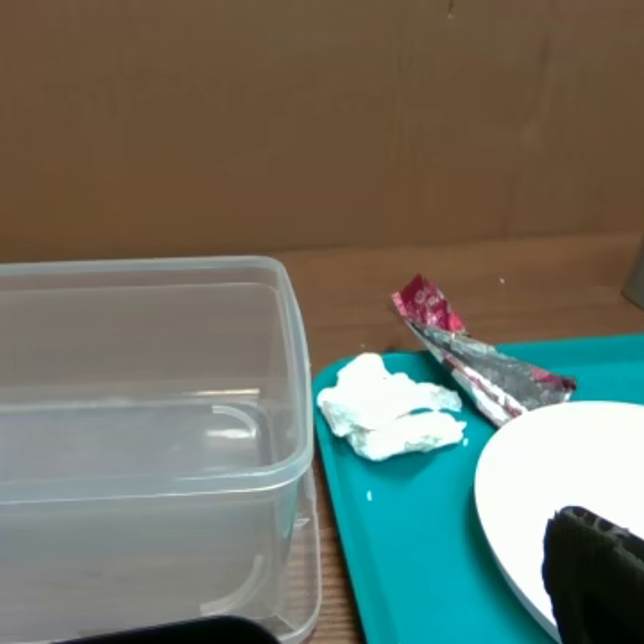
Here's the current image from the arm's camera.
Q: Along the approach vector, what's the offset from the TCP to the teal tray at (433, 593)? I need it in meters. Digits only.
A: 0.115
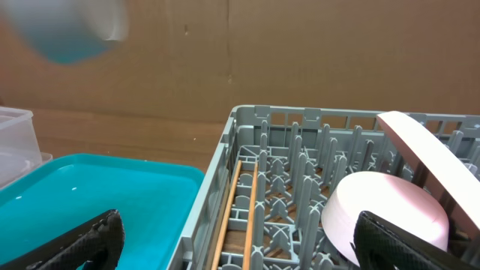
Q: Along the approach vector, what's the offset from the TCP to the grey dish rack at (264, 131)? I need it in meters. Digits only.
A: 0.367
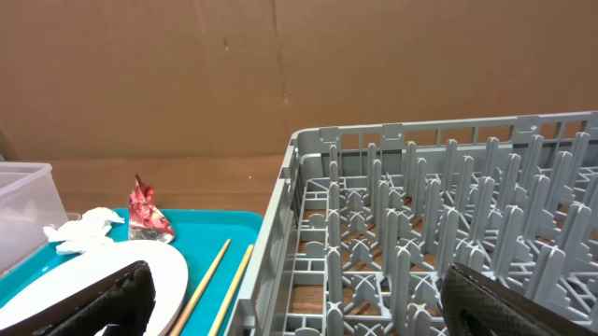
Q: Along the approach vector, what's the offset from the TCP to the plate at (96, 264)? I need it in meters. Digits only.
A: 0.206
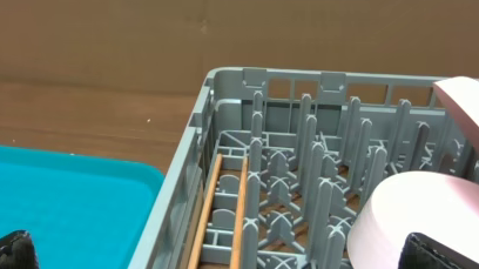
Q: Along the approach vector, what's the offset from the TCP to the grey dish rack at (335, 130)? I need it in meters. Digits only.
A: 0.360
